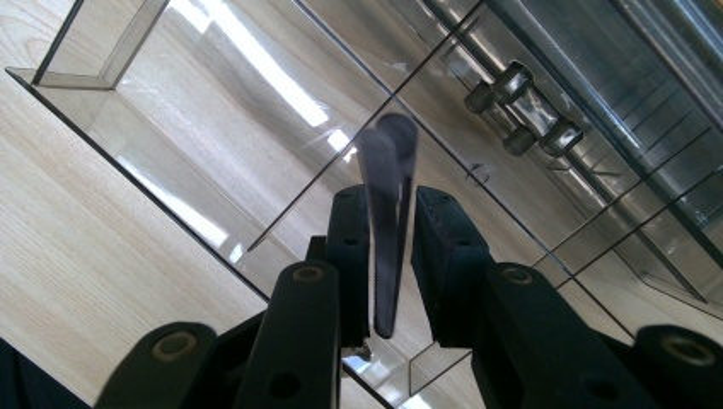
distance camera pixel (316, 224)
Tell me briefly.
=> Looks like 18.9 cm.
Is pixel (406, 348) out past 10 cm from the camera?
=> Yes.
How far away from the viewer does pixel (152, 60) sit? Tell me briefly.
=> Close to 17.7 cm.
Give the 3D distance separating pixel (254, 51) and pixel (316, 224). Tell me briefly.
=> Roughly 8.8 cm.
